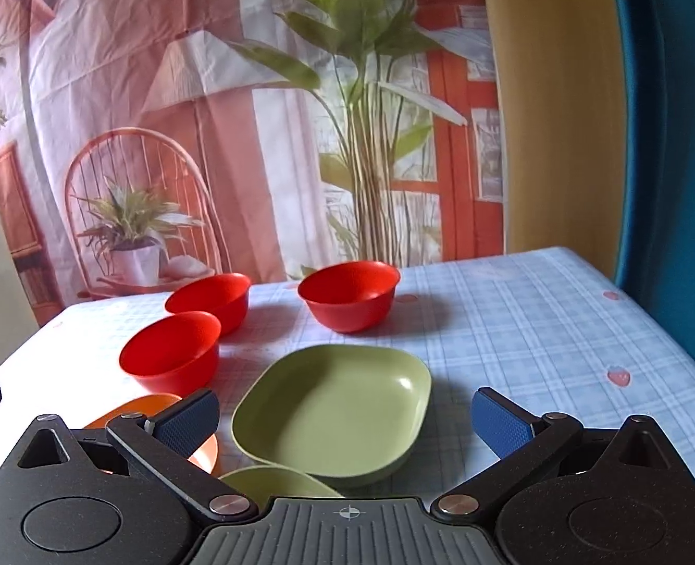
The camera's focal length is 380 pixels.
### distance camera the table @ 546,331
38.5 centimeters

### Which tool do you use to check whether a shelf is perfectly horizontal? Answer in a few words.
A spirit level

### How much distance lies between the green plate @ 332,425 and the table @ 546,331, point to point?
24.8 centimeters

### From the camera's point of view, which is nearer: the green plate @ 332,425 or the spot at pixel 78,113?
the green plate @ 332,425

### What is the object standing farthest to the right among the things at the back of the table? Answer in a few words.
A red bowl

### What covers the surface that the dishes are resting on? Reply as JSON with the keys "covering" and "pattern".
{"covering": "light blue tablecloth", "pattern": "checked"}

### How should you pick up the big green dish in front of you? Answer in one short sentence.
Grip it firmly by the rim and keep it level as you lift.

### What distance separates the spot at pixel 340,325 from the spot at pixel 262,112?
39.9 centimeters

